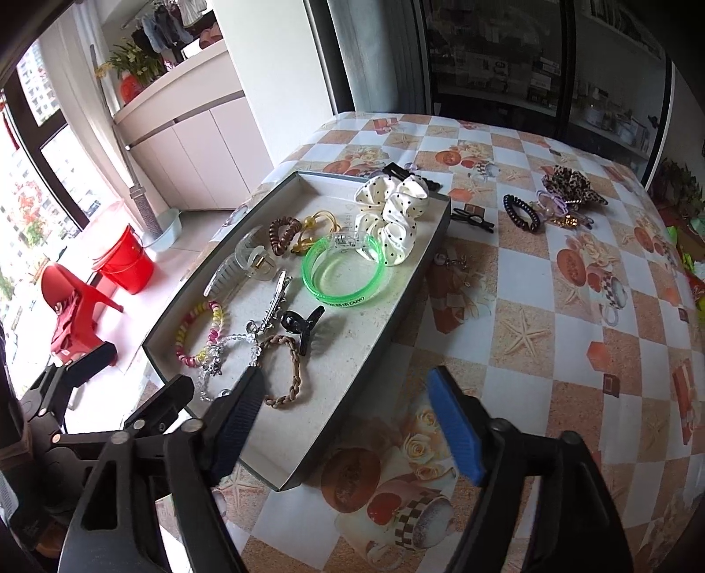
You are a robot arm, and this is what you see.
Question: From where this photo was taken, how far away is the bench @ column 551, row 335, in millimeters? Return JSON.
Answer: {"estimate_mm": 188}

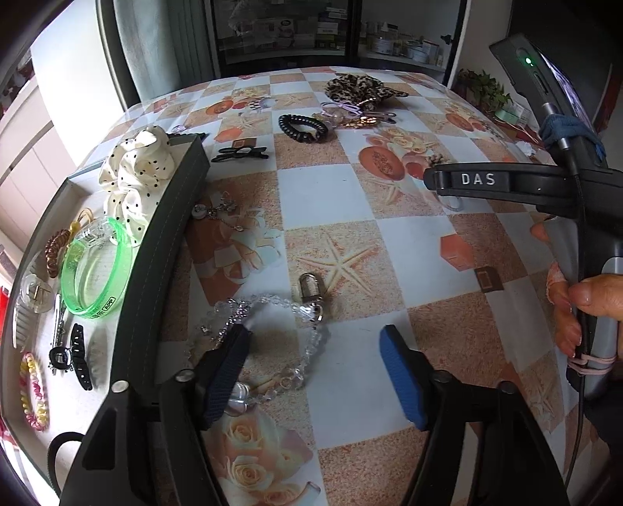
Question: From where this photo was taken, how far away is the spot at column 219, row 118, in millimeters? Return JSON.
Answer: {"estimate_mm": 248}

